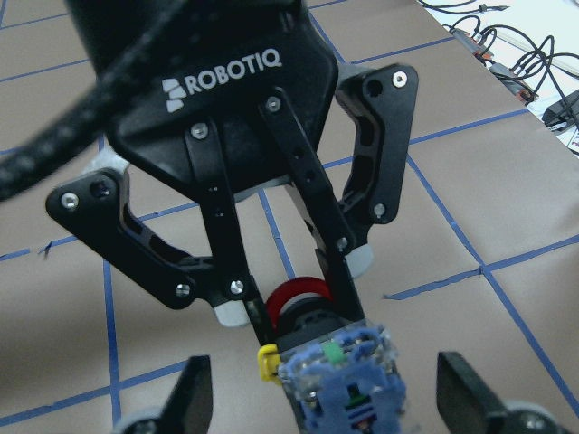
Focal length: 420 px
Prompt: Say the depth of the spot at x=261, y=165. Measure in mm.
Response: 149

Prompt: Of the two, the red cap @ x=295, y=287 and the spot at x=363, y=332, which one is farther back?
Response: red cap @ x=295, y=287

Prompt: the depth at the spot at x=128, y=336 (mm)?
Response: 525

Prompt: Depth reading at the spot at x=468, y=306 (mm)?
Response: 514

Prompt: What depth would a depth sensor at the camera report for the spot at x=215, y=23 (mm)?
Response: 118

Prompt: Depth estimate for the spot at x=563, y=19, please. Measure in mm.
Response: 871

Prompt: What's the depth of the spot at x=308, y=89 in this frame (mm)?
Response: 145

Prompt: How far would I have to move to get from the red cap @ x=295, y=287 to the spot at x=215, y=23 in a straight line (mm)?
Response: 110

